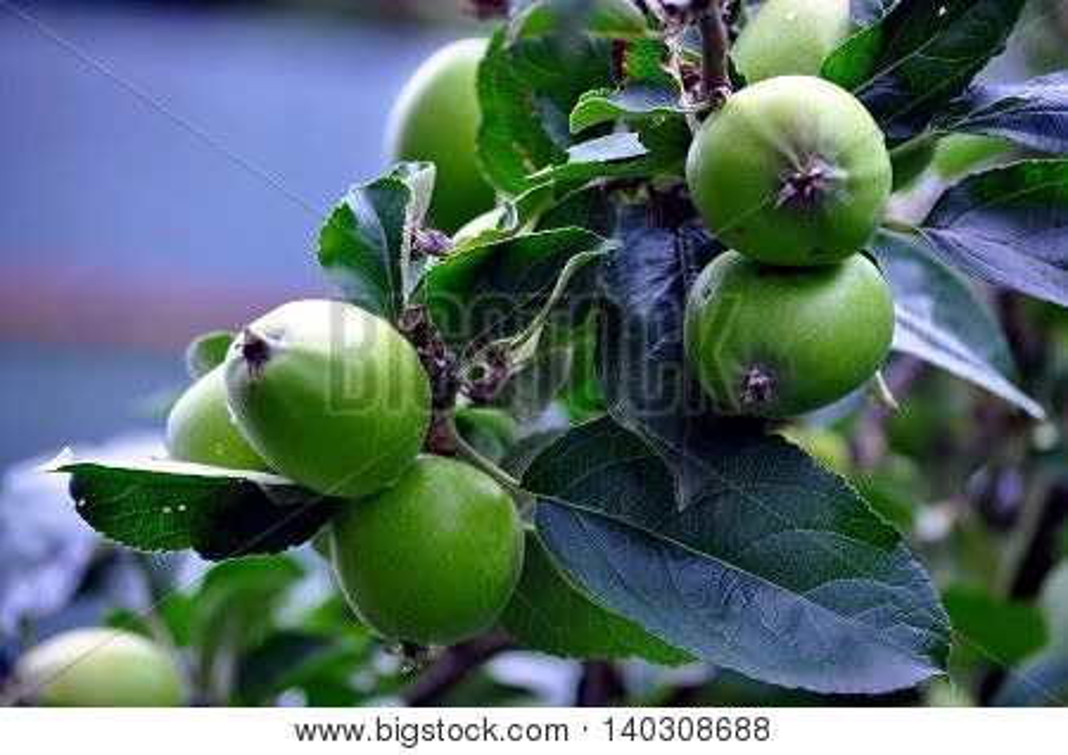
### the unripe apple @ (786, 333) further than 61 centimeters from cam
nope

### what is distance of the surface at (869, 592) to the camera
43 centimeters

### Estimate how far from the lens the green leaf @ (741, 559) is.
43 centimeters

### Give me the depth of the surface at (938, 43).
44 centimeters

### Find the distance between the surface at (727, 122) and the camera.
41 centimeters

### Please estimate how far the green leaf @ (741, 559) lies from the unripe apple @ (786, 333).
5 centimeters

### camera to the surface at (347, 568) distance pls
43 centimeters

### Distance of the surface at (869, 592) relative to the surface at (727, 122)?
10 centimeters

